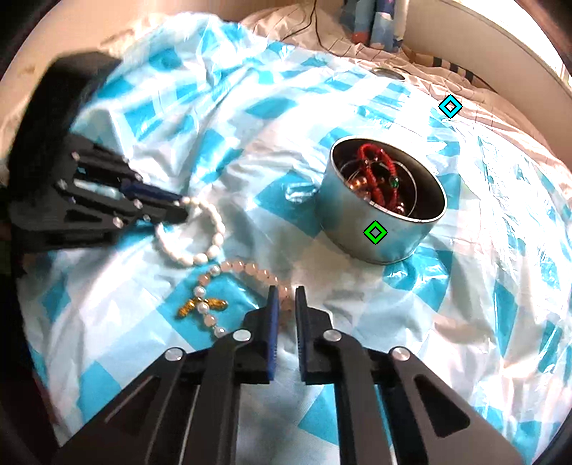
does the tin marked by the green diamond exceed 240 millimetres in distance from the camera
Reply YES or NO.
NO
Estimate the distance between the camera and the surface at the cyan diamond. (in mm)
394 millimetres
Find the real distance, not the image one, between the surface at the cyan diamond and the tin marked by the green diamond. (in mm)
597 millimetres
